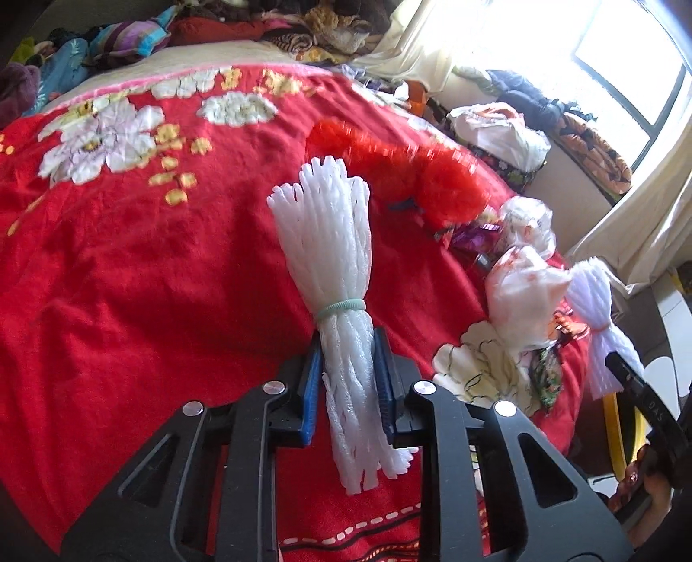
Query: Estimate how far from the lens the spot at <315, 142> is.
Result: It's 7.9in away.
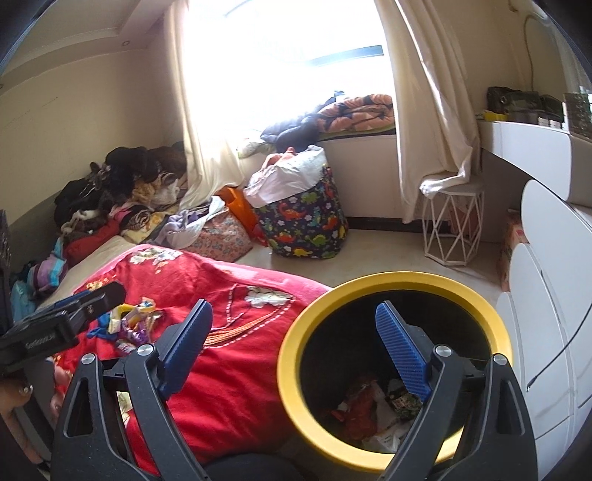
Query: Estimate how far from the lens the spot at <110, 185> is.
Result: It's 51.0in away.
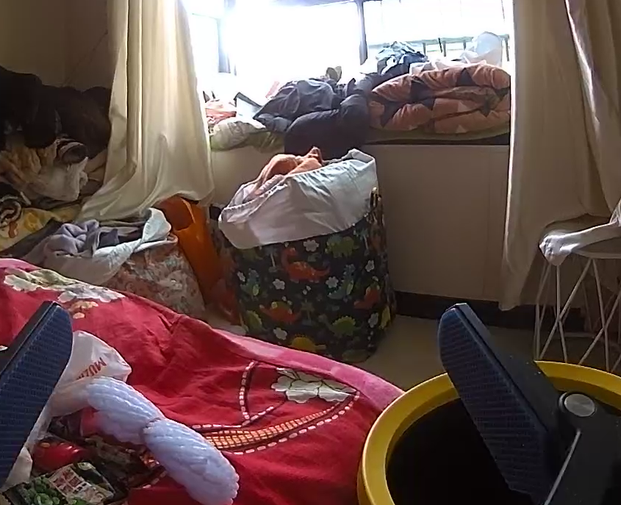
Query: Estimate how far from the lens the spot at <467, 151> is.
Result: It's 56.0in away.
